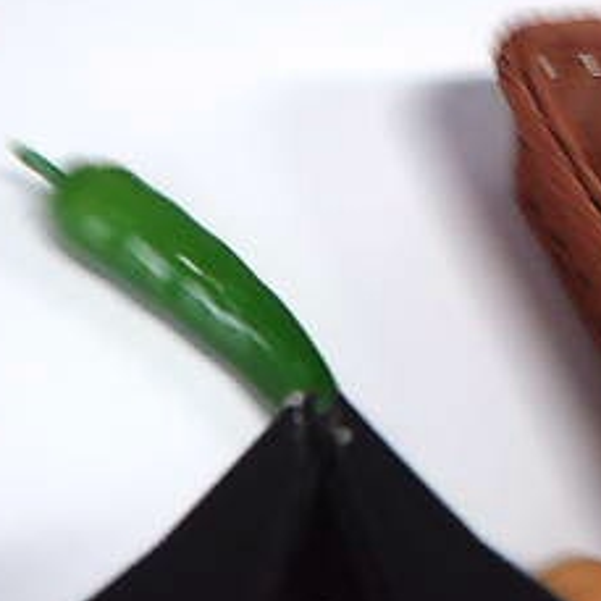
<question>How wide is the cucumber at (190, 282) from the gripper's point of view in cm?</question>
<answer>3.1 cm</answer>
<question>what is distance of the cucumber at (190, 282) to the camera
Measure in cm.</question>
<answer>36.9 cm</answer>
